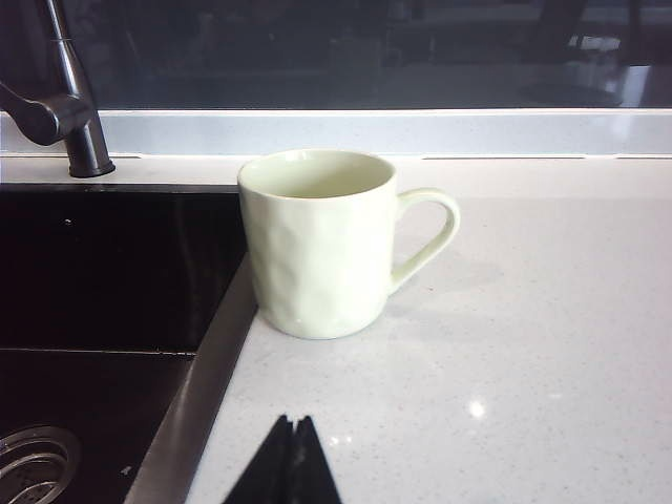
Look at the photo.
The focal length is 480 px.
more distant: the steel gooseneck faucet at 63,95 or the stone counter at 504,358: The steel gooseneck faucet
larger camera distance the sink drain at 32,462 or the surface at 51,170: The surface at 51,170
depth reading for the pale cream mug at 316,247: 242 mm
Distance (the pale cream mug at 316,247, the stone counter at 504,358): 121 mm
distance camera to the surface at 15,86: 586 mm
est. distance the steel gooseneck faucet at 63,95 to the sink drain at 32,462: 417 mm
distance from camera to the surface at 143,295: 358 mm
